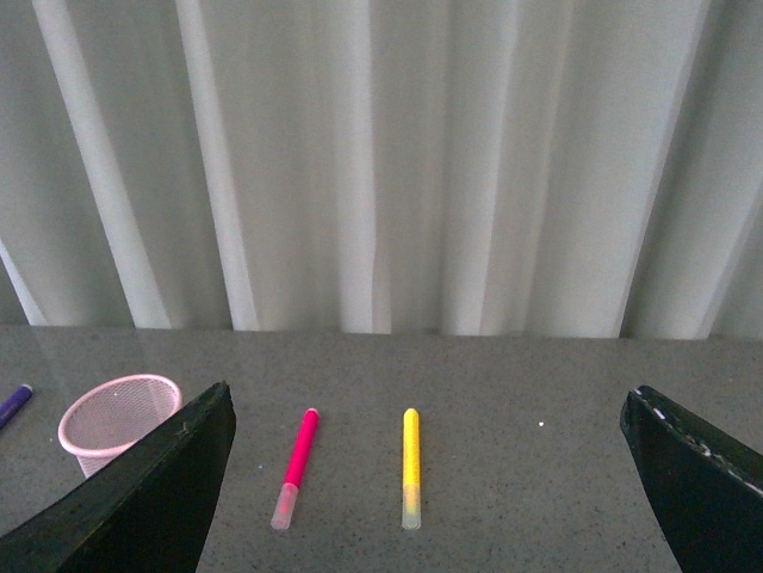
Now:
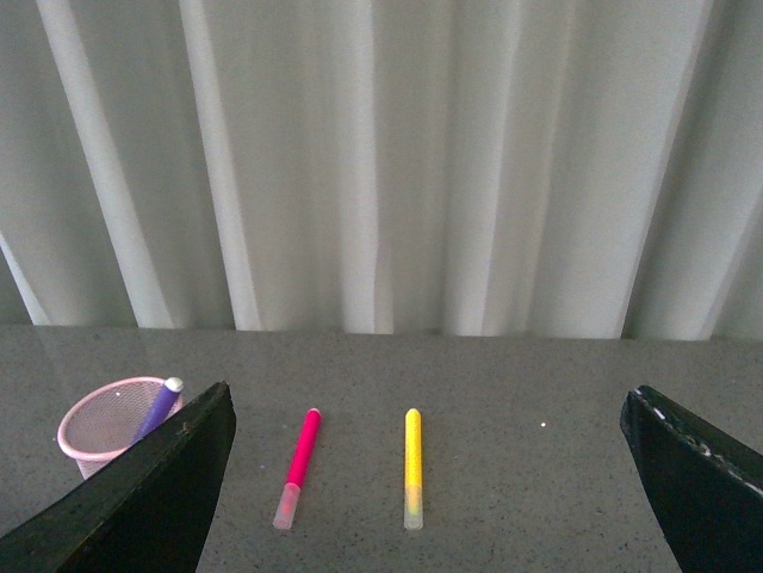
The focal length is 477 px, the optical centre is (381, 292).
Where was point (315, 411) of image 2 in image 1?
[313, 411]
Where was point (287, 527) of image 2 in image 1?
[285, 527]
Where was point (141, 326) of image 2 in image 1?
[138, 326]
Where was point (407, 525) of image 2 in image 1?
[405, 525]
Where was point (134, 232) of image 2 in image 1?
[131, 232]
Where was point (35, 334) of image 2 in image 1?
[31, 335]
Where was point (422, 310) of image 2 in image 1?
[420, 310]
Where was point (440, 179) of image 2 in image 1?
[438, 178]
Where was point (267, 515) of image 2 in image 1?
[265, 515]
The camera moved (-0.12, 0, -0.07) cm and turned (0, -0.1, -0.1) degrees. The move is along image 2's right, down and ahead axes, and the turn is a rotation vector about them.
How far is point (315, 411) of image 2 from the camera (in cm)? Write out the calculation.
Same point in image 1: (313, 411)
Lens distortion: small
Corrected for the turn = (313, 411) rotated by (0, 0.1, 0.1) degrees = (314, 411)
Shift in x = 314 - 315 = -1 px, too small to triangulate
Depth by eye ≈ 50.1 cm
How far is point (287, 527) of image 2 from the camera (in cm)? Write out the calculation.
Same point in image 1: (285, 527)
Lens distortion: small
Corrected for the turn = (285, 527) rotated by (0, 0.1, 0.1) degrees = (285, 527)
Shift in x = 285 - 287 = -2 px, too small to triangulate
Depth by eye ≈ 39.6 cm
